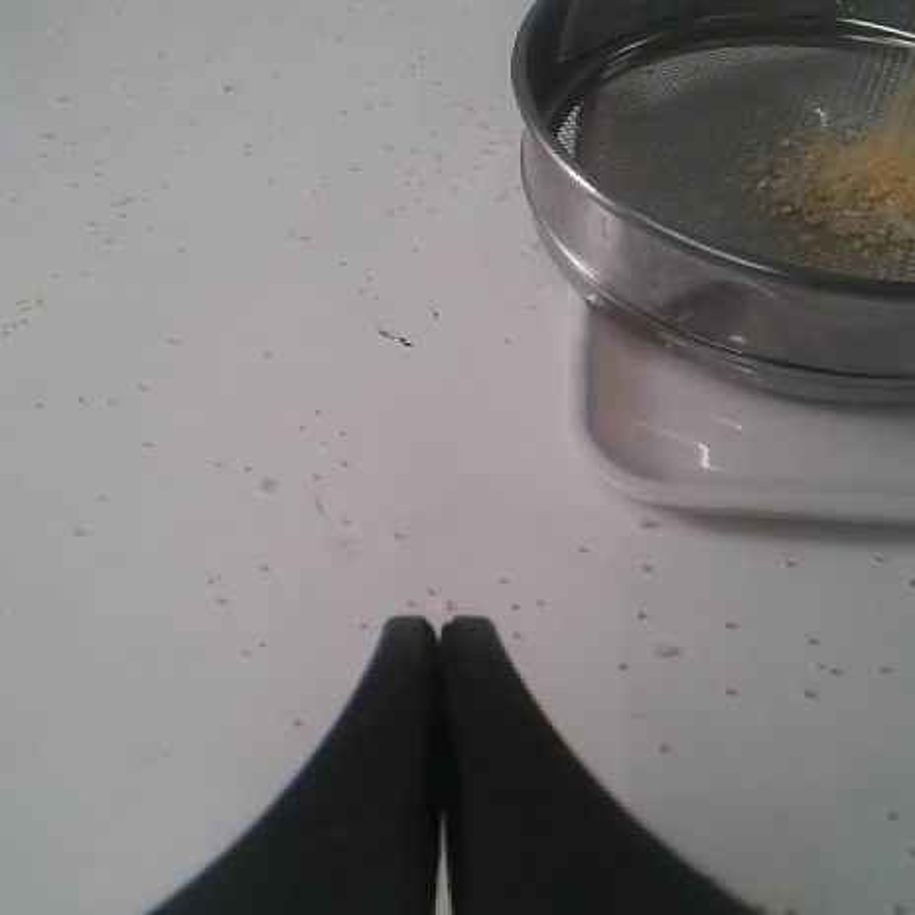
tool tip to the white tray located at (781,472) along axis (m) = 0.150
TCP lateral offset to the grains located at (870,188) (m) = right: 0.136
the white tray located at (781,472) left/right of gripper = right
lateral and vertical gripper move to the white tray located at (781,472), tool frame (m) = right: 0.098 / down: 0.035
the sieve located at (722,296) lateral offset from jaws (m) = right: 0.077
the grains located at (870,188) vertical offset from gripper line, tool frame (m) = up: 0.036
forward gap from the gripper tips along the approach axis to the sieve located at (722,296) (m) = 0.151
